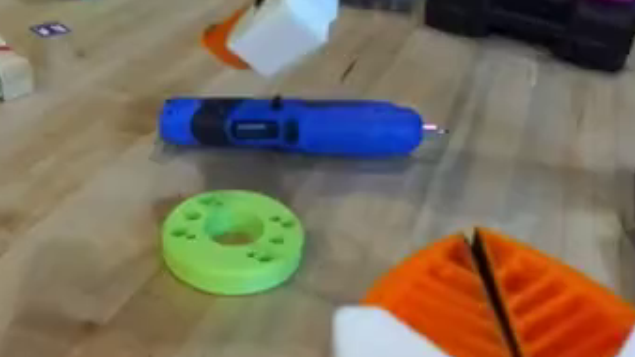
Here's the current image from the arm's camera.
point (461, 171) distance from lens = 552 millimeters
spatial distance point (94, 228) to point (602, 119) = 481 millimeters
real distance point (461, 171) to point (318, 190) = 123 millimeters
